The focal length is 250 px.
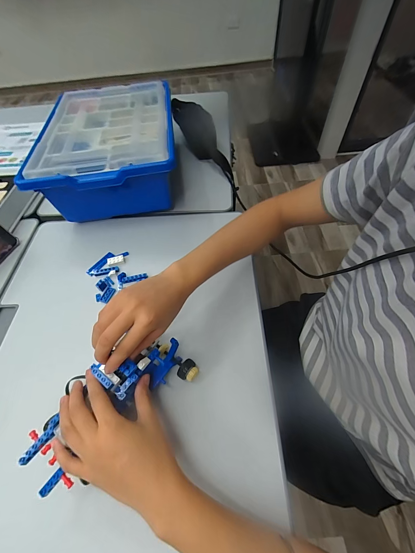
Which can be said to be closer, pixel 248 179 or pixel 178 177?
pixel 178 177

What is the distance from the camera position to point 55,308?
478 millimetres

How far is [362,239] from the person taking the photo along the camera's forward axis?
323mm

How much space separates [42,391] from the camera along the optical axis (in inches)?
16.14

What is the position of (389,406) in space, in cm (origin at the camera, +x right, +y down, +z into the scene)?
(20.8, 14.8, 27.9)

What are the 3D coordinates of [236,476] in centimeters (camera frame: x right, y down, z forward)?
(3.6, 24.8, 30.4)

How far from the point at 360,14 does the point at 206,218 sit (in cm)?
193.5

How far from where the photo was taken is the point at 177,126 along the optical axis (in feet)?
2.35

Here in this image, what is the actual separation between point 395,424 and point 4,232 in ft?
2.39

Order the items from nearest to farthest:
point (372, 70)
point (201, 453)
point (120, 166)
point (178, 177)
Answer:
point (201, 453)
point (120, 166)
point (178, 177)
point (372, 70)

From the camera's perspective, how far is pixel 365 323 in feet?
1.04

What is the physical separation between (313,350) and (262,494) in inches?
10.12

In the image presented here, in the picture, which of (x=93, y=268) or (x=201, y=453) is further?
(x=93, y=268)

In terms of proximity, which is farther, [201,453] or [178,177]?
[178,177]

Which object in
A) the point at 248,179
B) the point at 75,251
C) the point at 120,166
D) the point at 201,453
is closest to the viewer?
the point at 201,453

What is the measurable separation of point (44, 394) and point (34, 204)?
45.5 cm

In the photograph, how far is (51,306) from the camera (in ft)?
1.57

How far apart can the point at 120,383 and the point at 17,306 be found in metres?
0.31

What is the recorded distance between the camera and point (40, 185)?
0.45 meters

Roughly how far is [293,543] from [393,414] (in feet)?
0.56

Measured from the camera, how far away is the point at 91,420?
0.835 feet

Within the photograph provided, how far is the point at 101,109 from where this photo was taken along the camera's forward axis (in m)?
0.60

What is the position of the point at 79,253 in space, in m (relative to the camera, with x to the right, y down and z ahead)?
(-0.287, -0.051, 0.551)
